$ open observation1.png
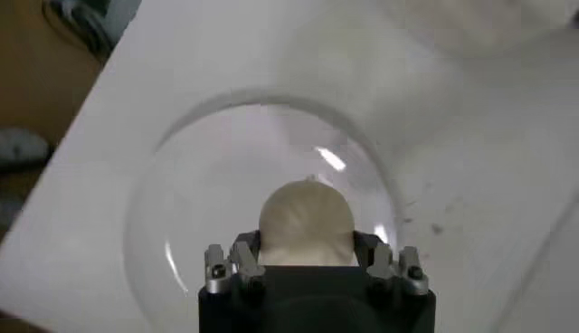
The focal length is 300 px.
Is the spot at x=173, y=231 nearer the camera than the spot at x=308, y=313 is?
No
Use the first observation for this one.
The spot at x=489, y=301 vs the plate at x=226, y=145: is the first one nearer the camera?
No
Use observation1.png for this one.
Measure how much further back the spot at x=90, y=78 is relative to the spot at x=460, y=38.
69.3 cm
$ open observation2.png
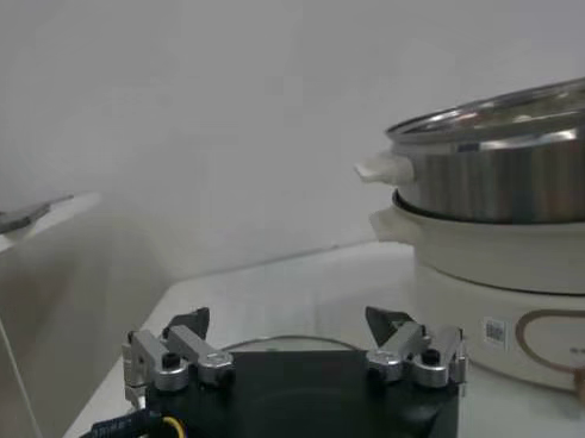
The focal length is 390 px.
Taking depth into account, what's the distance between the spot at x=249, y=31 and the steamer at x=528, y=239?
54.8 cm
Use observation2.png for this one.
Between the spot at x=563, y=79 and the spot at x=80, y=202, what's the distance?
80.2 cm
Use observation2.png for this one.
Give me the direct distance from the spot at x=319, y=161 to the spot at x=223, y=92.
20.8 cm
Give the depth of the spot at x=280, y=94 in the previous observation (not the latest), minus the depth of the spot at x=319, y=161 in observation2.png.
-35.3 cm
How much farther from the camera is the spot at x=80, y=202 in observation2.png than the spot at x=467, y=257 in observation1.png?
18.1 cm
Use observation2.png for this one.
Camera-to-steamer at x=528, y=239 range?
28.5 cm
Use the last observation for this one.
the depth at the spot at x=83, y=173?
71.4 cm
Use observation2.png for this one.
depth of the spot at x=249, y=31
65.2 cm
